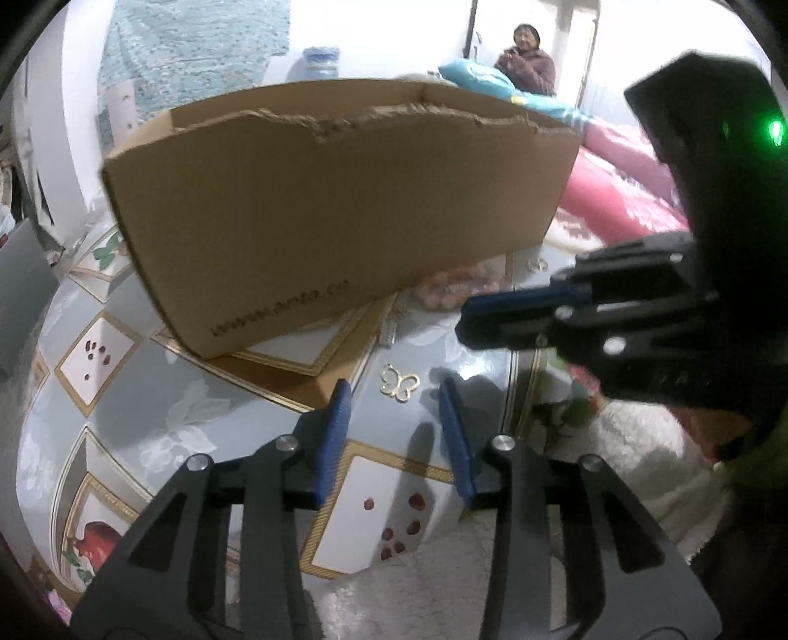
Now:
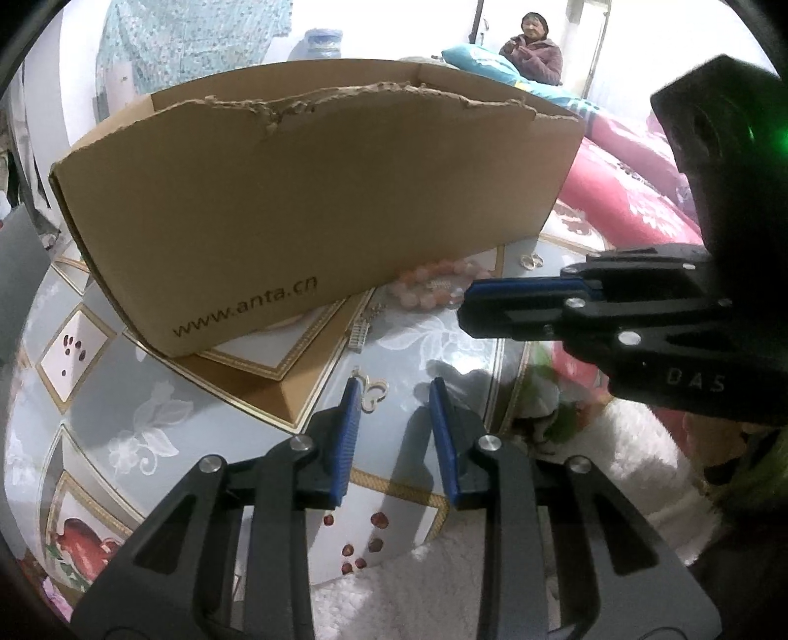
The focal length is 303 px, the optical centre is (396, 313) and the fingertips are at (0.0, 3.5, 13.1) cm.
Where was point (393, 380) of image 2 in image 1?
[422, 372]
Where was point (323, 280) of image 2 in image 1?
[354, 283]
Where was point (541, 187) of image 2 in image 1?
[544, 197]
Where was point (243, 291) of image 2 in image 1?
[279, 293]
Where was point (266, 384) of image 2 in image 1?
[302, 380]
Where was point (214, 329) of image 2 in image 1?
[251, 329]
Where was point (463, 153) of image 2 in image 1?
[476, 167]
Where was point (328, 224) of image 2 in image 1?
[362, 232]
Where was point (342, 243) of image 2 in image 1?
[373, 249]
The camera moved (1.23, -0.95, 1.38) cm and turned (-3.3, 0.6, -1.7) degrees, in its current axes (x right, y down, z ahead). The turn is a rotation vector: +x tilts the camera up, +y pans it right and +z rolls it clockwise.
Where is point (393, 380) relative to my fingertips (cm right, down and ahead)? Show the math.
Match in image 1: (422, 372)
Lens distortion: small
Without the rotation = (422, 372) rotated by (3.3, -0.6, 1.7) degrees = (417, 355)
Shift in y = 355 - 380 = -25 px
Pixels from centre = 355 - 313 = 42 px
Depth = (focal length * move down - pixels from centre * move ahead) / shift = (303 * (-0.95) - 42 * 1.38) / (-25) = (-287.85 - 57.96) / (-25) = -345.81 / (-25) = 13.8 cm
Right of the camera = (x - centre x) * depth / focal length = (393 - 396) * 13.8 / 303 = -0.1 cm
Down from the camera = (y - centre y) * depth / focal length = (380 - 313) * 13.8 / 303 = 3.1 cm
Offset = (right, down, depth) - fingertips = (-0.1, 3.1, 13.8) - (0.0, 3.5, 13.1) = (-0.1, -0.4, 0.7) cm
Between the fingers? maybe
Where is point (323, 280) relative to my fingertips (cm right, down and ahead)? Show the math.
Match in image 1: (354, 283)
Lens distortion: small
Without the rotation = (354, 283) rotated by (3.3, -0.6, 1.7) degrees = (352, 264)
Shift in x = 352 - 323 = 29 px
Pixels from centre = 352 - 396 = -44 px
Depth = (focal length * move right - pixels from centre * move ahead) / shift = (303 * 1.23 - (-44) * 1.38) / 29 = (372.69 - (-60.72)) / 29 = 433.41 / 29 = 14.9 cm
Right of the camera = (x - centre x) * depth / focal length = (323 - 396) * 14.9 / 303 = -3.6 cm
Down from the camera = (y - centre y) * depth / focal length = (280 - 313) * 14.9 / 303 = -1.6 cm
Offset = (right, down, depth) - fingertips = (-3.6, -1.6, 14.9) - (0.0, 3.5, 13.1) = (-3.6, -5.1, 1.8) cm
Between the fingers? no
